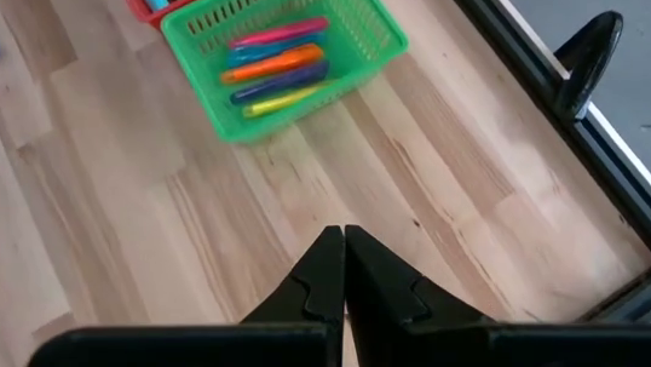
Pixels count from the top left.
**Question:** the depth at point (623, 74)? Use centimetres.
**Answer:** 130.3cm.

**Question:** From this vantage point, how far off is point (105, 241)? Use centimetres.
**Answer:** 30.2cm.

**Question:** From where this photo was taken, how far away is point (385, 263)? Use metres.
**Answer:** 0.081m.

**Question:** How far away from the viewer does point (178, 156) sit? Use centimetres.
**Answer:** 31.9cm.

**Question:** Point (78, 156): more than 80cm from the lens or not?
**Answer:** No.

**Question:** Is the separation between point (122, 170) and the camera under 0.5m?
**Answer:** Yes.

